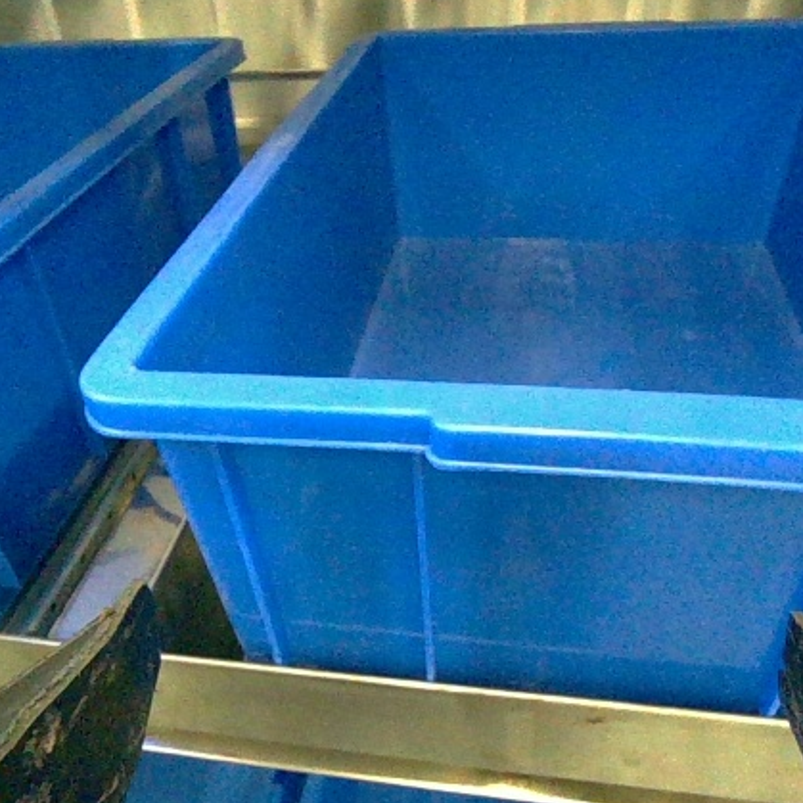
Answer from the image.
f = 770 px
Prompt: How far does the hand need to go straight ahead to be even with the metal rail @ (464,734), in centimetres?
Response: 13.8

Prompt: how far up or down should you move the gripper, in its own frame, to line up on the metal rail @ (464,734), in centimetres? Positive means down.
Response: 18.7

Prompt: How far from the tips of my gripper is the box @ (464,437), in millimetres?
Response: 113

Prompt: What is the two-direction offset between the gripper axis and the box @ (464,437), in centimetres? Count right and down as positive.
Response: 0.8, 3.1

